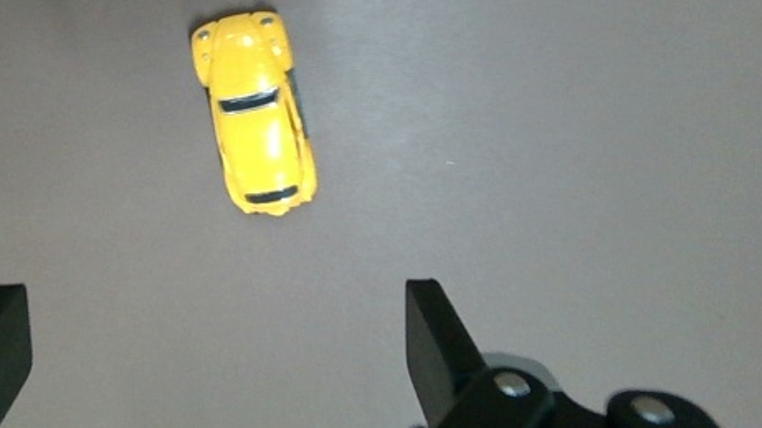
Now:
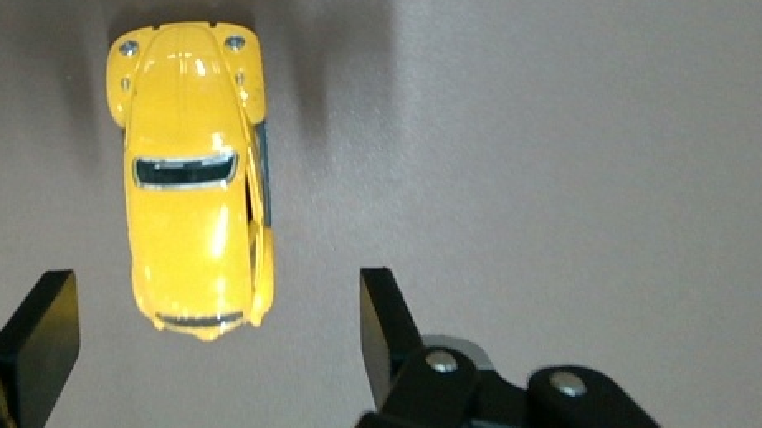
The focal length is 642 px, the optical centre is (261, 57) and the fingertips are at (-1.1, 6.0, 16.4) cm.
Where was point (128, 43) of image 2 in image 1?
[202, 32]
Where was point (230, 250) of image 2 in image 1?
[283, 145]
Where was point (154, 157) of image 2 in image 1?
[230, 97]
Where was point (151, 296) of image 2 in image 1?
[238, 185]
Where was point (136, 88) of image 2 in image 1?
[212, 57]
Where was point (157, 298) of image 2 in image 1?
[242, 185]
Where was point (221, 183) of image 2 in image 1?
[271, 104]
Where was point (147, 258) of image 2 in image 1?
[233, 160]
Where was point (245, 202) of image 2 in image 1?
[288, 116]
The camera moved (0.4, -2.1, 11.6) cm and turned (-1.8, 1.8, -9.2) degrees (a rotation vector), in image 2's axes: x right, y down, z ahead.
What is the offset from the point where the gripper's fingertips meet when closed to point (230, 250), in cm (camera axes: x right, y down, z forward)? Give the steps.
Match in image 1: (283, 145)
Lens distortion: small
Corrected for the turn = (283, 145) rotated by (1.8, -1.8, 9.2) degrees = (250, 125)
Parallax in y = 125 - 250 = -125 px
Pixels from centre = 125 - 57 = 68 px
Depth = (focal length · move down - pixels from centre · move ahead) / parallax = (642 · (-2.1) - 68 · 11.6) / (-125) = (-1348.2 - 788.8) / (-125) = -2137 / (-125) = 17.1 cm
Right of the camera = (x - centre x) · depth / focal length = (230 - 261) · 17.1 / 642 = -0.8 cm
Down from the camera = (y - centre y) · depth / focal length = (250 - 57) · 17.1 / 642 = 5.1 cm
From the fingertips = (right, down, depth) - fingertips = (-0.8, 5.1, 17.1) - (-1.1, 6.0, 16.4) = (0.3, -0.9, 0.7) cm
Is that point where the fingertips would close? maybe
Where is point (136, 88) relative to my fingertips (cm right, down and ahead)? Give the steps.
Match in image 1: (212, 57)
Lens distortion: small
Corrected for the turn = (212, 57) rotated by (1.8, -1.8, 9.2) degrees = (194, 27)
Parallax in y = 27 - 88 = -61 px
Pixels from centre = 27 - 57 = -30 px
Depth = (focal length · move down - pixels from centre · move ahead) / parallax = (642 · (-2.1) - (-30) · 11.6) / (-61) = (-1348.2 - (-348)) / (-61) = -1000.2 / (-61) = 16.4 cm
Right of the camera = (x - centre x) · depth / focal length = (136 - 261) · 16.4 / 642 = -3.2 cm
Down from the camera = (y - centre y) · depth / focal length = (88 - 57) · 16.4 / 642 = 0.8 cm
From the fingertips = (right, down, depth) - fingertips = (-3.2, 0.8, 16.4) - (-1.1, 6.0, 16.4) = (-2.1, -5.2, 0.0) cm
Is that point where the fingertips would close? no
